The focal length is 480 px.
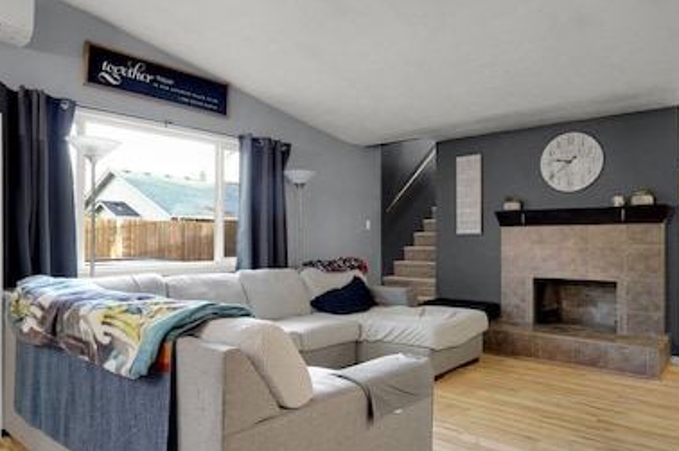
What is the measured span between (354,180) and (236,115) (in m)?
1.68

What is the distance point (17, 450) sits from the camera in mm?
2522

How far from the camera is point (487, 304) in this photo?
191 inches

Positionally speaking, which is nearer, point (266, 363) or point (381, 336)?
point (266, 363)

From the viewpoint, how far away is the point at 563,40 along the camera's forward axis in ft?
10.4

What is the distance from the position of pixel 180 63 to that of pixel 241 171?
101 centimetres

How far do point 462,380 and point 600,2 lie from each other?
8.78 feet

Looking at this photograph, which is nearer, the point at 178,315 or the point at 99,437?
the point at 178,315

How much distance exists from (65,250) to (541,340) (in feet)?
12.7

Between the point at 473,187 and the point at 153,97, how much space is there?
3.27 meters

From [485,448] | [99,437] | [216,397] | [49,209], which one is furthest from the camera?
[49,209]

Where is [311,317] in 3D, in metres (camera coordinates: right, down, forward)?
(-0.23, 0.78, 4.03)

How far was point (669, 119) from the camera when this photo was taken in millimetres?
4153

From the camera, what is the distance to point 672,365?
404 centimetres

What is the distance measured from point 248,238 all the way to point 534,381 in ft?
8.81

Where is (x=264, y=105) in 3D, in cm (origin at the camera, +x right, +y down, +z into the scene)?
(-71, -114, 476)

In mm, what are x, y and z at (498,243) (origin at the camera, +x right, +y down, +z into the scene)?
(1686, 205, 5054)

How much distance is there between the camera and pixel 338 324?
3644mm

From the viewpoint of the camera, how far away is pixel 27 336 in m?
2.17

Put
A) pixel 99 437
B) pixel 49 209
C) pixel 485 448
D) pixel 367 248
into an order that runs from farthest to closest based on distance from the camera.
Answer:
pixel 367 248 > pixel 49 209 > pixel 485 448 > pixel 99 437

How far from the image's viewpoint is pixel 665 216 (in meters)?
4.04

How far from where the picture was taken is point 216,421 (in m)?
1.23
